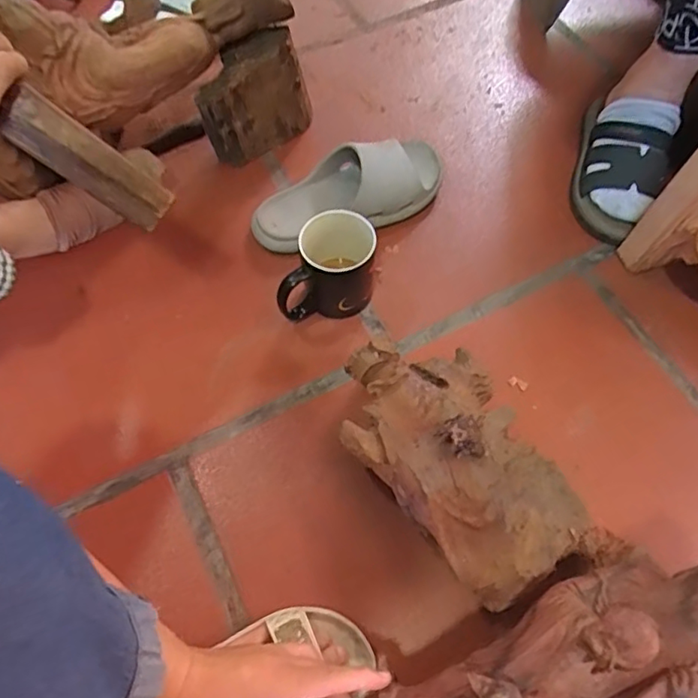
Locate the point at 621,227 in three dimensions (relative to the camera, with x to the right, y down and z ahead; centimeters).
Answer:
(32.5, -14.5, 68.5)

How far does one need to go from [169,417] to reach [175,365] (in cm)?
6.3

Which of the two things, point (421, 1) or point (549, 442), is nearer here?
point (549, 442)

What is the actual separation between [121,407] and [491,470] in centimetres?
39.2

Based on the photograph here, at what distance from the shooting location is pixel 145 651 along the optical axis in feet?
0.870

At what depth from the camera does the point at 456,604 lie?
0.520 meters

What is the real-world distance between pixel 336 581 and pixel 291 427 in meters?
0.159

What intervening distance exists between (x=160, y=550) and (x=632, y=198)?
64.5 cm

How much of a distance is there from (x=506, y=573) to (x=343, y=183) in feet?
1.567

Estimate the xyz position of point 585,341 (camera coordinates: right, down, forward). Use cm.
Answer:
(26.4, -0.9, 64.2)

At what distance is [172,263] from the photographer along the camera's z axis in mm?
707

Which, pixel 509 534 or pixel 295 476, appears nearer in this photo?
pixel 509 534

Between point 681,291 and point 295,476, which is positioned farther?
point 681,291

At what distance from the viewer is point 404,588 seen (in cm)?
52.9

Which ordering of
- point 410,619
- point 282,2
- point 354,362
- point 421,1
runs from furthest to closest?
point 421,1, point 282,2, point 354,362, point 410,619

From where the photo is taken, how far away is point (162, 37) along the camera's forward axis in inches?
24.03

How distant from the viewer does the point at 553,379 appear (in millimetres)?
625

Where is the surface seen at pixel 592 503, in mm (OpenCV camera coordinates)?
(241, 152, 568)

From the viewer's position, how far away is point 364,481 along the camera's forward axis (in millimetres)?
568

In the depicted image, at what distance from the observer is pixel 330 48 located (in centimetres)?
86.5

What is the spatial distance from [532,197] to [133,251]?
524 mm

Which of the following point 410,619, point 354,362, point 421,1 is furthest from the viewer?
point 421,1

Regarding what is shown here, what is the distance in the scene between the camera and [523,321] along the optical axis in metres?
0.655
